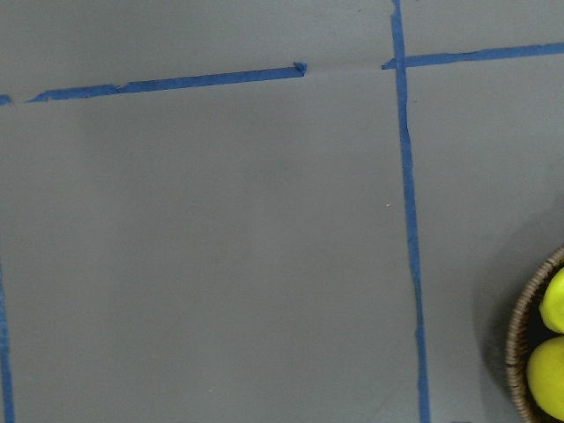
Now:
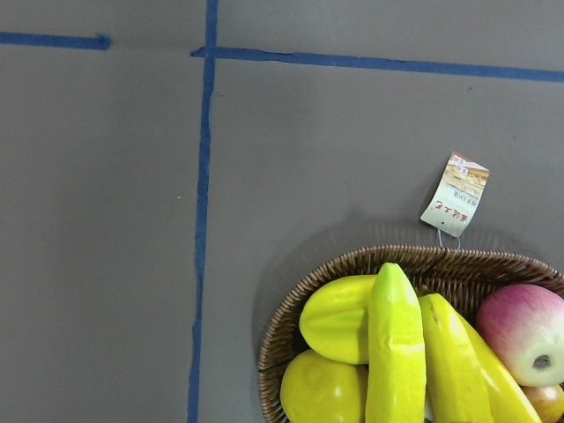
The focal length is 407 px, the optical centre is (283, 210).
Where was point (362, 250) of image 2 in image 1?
out of view
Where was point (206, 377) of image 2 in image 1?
[435, 382]
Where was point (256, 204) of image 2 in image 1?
[462, 202]
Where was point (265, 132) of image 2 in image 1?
[463, 130]
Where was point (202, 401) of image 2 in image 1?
[433, 407]
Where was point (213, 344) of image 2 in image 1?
[438, 347]
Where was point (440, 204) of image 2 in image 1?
out of view
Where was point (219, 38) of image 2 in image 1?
[407, 48]
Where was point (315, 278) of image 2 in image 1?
[554, 264]
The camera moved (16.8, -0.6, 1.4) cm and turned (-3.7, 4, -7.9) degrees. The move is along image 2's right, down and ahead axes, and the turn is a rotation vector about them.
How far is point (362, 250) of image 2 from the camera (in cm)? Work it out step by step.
In image 1: out of view, so can't triangulate
Estimated depth ≈ 34.2 cm
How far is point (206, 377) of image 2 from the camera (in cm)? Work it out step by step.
In image 1: (435, 382)
Lens distortion: small
Without the rotation = (435, 382) rotated by (3.7, -4, 7.9) degrees = (378, 365)
Disparity in x = 378 − 206 = 172 px
Pixels from centre = 378 − 283 = 95 px
Depth = (focal length × move right − pixels from centre × move ahead) ÷ disparity = (407 × 16.8 − 95 × 1.4) ÷ 172 = (6837.6 − 133) ÷ 172 = 6704.6 ÷ 172 = 39.0 cm
